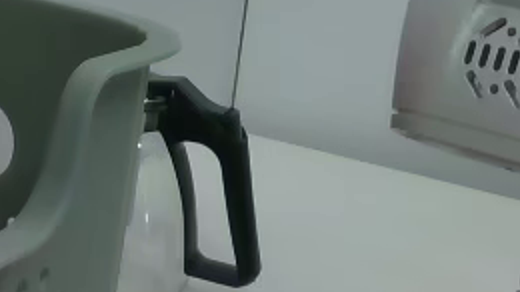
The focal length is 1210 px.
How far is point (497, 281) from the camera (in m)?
0.735
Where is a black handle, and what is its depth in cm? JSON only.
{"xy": [183, 115], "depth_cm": 60.3}
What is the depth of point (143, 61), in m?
0.309
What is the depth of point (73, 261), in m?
0.313
